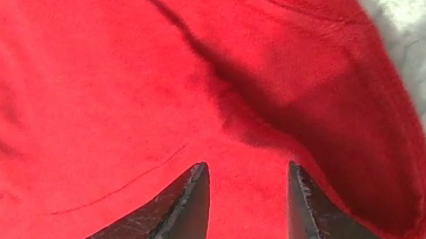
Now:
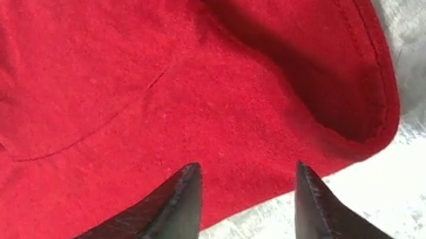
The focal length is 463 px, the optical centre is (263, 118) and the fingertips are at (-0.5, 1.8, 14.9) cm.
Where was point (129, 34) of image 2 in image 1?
[146, 105]
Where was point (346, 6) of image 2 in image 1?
[378, 94]
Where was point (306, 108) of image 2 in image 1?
[336, 193]
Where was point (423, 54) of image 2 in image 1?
out of view
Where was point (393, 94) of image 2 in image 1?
out of view
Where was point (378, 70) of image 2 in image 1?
[414, 158]
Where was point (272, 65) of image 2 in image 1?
[300, 147]
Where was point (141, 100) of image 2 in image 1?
[161, 168]
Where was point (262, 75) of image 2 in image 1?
[289, 156]
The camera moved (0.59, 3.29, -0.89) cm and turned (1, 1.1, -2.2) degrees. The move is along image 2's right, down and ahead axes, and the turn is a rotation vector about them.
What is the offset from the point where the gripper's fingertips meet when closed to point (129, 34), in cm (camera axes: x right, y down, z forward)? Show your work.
Same point in image 1: (146, 105)
Lens distortion: small
Corrected for the turn = (146, 105) rotated by (-1, -1.1, 2.2) degrees = (137, 108)
Parallax in y = 108 - 34 = 74 px
Pixels from centre = 108 - 118 = -10 px
Depth = (focal length · move down - pixels from centre · move ahead) / parallax = (463 · 3.29 - (-10) · (-0.89)) / 74 = (1523.27 - 8.9) / 74 = 1514.37 / 74 = 20.5 cm
Right of the camera = (x - centre x) · depth / focal length = (129 - 263) · 20.5 / 463 = -5.9 cm
Down from the camera = (y - centre y) · depth / focal length = (34 - 118) · 20.5 / 463 = -3.7 cm
From the fingertips = (right, down, depth) - fingertips = (-5.9, -3.7, 20.5) - (-0.5, 1.8, 14.9) = (-5.4, -5.5, 5.6) cm
Between the fingers? no
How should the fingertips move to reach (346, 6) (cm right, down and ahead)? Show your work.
Same point in image 1: (378, 94)
Lens distortion: small
Corrected for the turn = (378, 94) rotated by (-1, -1.1, 2.2) degrees = (369, 106)
Parallax in y = 106 - 6 = 100 px
Pixels from centre = 106 - 118 = -12 px
Depth = (focal length · move down - pixels from centre · move ahead) / parallax = (463 · 3.29 - (-12) · (-0.89)) / 100 = (1523.27 - 10.68) / 100 = 1512.59 / 100 = 15.1 cm
Right of the camera = (x - centre x) · depth / focal length = (346 - 263) · 15.1 / 463 = 2.7 cm
Down from the camera = (y - centre y) · depth / focal length = (6 - 118) · 15.1 / 463 = -3.7 cm
From the fingertips = (right, down, depth) - fingertips = (2.7, -3.7, 15.1) - (-0.5, 1.8, 14.9) = (3.2, -5.5, 0.2) cm
Between the fingers? no
